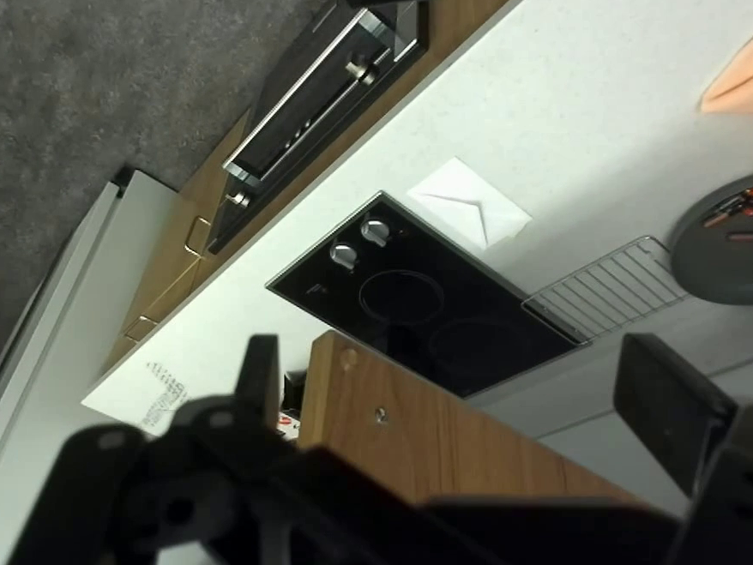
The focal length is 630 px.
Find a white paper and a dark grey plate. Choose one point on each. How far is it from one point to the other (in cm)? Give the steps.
White paper: at (454, 194), depth ≈ 87.9 cm
Dark grey plate: at (733, 273), depth ≈ 88.2 cm
Offset in the image plane ≈ 40.6 cm
Depth offset = 88.2 - 87.9 = 0.3 cm
Distance = √(offset in the image plane² + depth offset²) = √(40.6² + 0.3²) = 40.6 cm
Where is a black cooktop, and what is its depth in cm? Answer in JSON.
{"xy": [386, 279], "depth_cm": 100.6}
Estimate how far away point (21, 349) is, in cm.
169.5
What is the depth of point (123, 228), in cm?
194.7
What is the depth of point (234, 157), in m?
1.28
